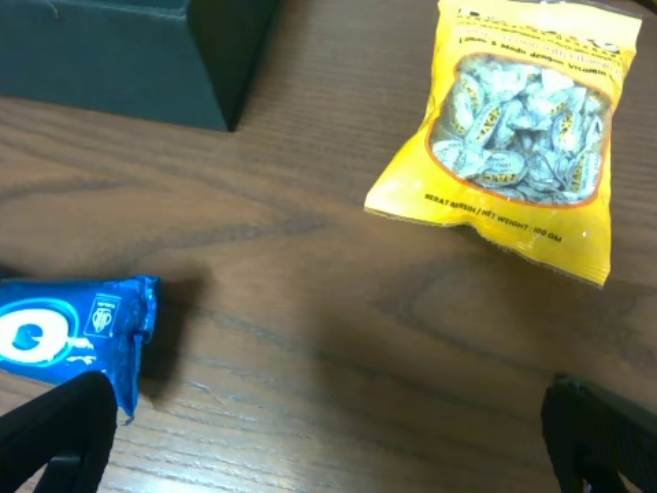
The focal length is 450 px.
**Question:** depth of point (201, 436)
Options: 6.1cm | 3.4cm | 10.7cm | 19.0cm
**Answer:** 19.0cm

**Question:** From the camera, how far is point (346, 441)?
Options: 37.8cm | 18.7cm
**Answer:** 18.7cm

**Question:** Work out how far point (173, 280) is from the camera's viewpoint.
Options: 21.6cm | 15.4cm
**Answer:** 21.6cm

